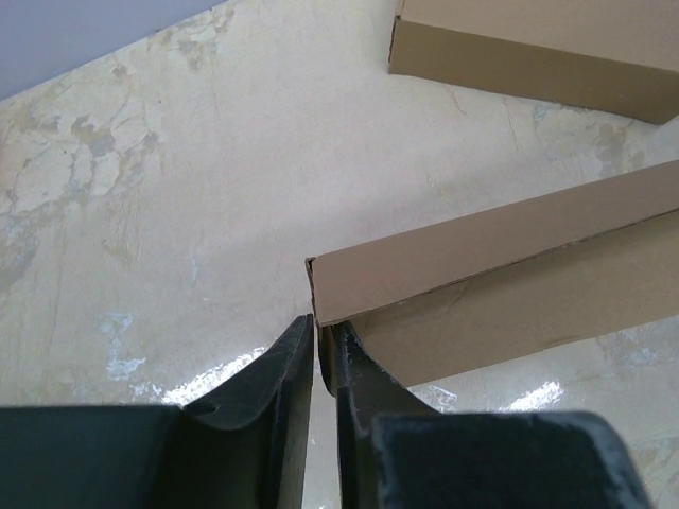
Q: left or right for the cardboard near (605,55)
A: right
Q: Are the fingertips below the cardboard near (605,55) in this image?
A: yes
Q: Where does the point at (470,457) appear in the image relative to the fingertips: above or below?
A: below
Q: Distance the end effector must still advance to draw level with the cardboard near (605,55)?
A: approximately 25.2 cm
